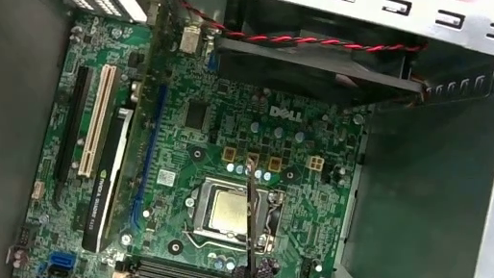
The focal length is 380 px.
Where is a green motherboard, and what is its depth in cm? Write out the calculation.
Pixel: (192, 126)
Edge pixels: (42, 149), (340, 229)
Size in the image = √((340 − 42)² + (229 − 149)²) = 309 px
Actual size ≈ 24.3 cm
Distance from the camera = focal length × actual size / size in the image = 380 × 24.3 / 309 = 29.9 cm
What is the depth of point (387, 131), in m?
0.279
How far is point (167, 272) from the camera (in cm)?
29.5
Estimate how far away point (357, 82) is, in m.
0.174
